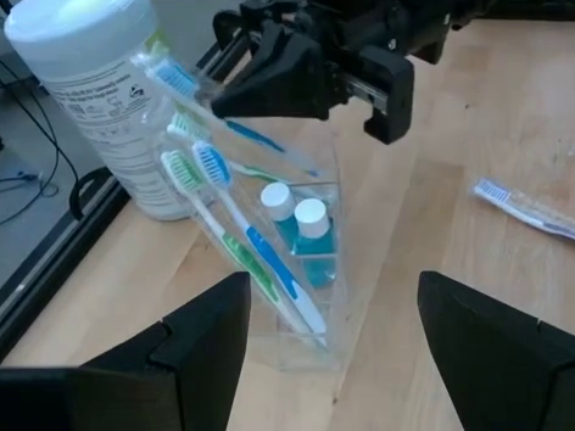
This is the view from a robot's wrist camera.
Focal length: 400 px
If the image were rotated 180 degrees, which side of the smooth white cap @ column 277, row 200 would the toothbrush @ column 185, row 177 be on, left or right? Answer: right
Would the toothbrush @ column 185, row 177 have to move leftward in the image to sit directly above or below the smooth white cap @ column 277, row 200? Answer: no
